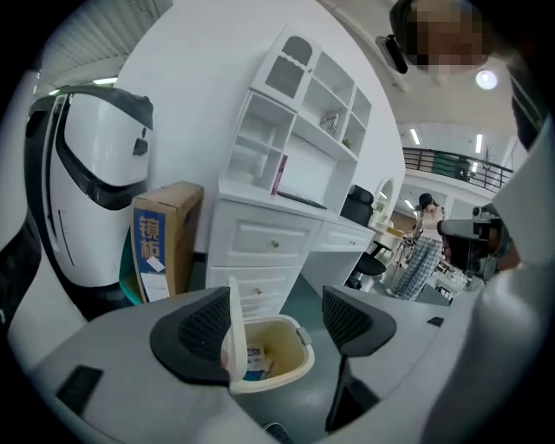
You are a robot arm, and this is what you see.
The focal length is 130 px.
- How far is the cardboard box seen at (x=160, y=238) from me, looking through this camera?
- 34.1cm
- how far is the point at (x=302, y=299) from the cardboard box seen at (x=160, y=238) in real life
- 116.9cm
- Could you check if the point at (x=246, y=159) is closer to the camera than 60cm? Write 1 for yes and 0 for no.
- 0
